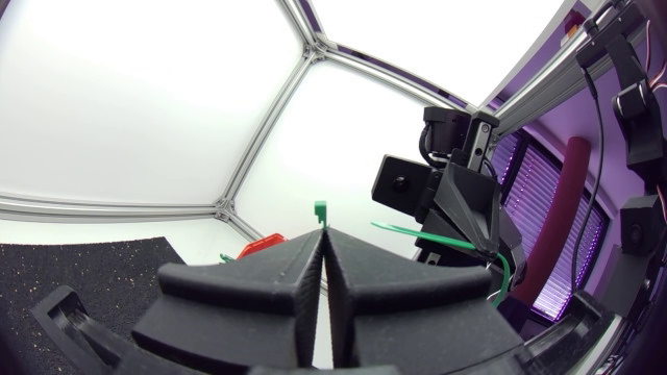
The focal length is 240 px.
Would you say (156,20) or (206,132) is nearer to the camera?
(156,20)

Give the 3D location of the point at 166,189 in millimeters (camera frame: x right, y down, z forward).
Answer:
(-478, 58, 602)

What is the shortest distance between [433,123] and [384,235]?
0.573 metres

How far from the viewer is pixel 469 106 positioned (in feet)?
2.159

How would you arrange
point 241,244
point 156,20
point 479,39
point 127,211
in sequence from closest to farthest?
point 156,20
point 479,39
point 127,211
point 241,244

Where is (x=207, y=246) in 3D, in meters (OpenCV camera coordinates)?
(-0.347, 0.229, 0.623)

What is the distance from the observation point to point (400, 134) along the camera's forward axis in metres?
0.775

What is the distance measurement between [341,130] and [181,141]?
0.529 meters

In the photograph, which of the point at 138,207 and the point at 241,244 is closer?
the point at 138,207

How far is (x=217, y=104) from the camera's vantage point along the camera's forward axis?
0.637 m

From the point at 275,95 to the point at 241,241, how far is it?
0.558m

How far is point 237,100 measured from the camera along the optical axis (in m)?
0.702

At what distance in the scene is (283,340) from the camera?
0.107 ft

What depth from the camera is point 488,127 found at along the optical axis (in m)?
0.152

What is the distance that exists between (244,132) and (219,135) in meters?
0.123

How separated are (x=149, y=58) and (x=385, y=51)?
0.664 metres

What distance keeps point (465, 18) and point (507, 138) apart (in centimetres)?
248.6

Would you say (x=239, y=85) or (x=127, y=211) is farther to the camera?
(x=239, y=85)

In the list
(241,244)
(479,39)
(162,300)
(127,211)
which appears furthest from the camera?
(241,244)

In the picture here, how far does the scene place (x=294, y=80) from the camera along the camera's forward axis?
862 mm

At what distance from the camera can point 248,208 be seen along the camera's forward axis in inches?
34.65

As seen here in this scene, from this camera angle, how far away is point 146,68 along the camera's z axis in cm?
37.3

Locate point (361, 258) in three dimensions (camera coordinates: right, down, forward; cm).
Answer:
(1.0, 2.5, 6.2)
